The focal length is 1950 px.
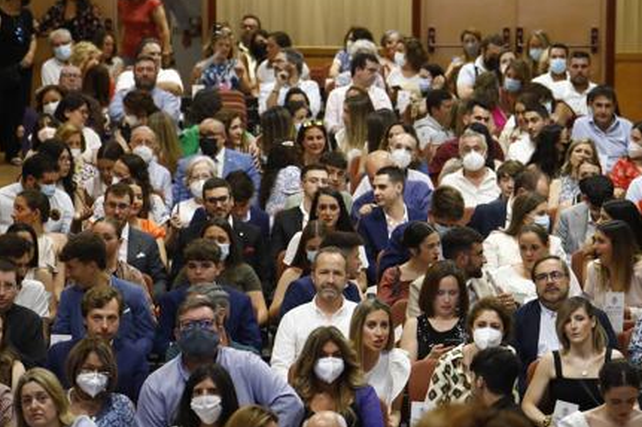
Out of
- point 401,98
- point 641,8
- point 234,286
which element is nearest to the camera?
point 234,286

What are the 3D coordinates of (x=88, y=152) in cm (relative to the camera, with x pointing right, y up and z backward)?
(-156, 41, -1318)

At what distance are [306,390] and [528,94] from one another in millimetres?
6593

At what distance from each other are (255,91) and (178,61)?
5.61m

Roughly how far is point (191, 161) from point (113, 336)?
11.7 ft

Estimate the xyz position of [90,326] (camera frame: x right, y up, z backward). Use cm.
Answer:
(-100, -49, -848)

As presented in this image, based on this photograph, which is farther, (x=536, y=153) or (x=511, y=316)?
(x=536, y=153)

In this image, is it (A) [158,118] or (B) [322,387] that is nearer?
(B) [322,387]

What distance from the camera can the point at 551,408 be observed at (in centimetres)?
821

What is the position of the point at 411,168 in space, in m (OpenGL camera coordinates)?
(0.58, 0.28, -12.45)

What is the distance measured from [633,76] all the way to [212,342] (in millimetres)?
12739

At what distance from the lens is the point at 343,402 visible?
26.2 ft

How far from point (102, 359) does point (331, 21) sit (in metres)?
12.6

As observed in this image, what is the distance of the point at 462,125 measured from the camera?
14.0 meters

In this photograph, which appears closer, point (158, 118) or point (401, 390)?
point (401, 390)

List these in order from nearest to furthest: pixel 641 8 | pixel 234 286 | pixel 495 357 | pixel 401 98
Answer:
1. pixel 495 357
2. pixel 234 286
3. pixel 401 98
4. pixel 641 8

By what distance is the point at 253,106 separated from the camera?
16730mm

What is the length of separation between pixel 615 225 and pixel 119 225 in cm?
252

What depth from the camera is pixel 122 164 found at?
11.5 metres

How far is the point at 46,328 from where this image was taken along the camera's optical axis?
9404 millimetres

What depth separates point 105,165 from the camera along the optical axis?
12256 mm

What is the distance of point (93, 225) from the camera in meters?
9.96

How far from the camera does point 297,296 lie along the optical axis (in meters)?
9.53
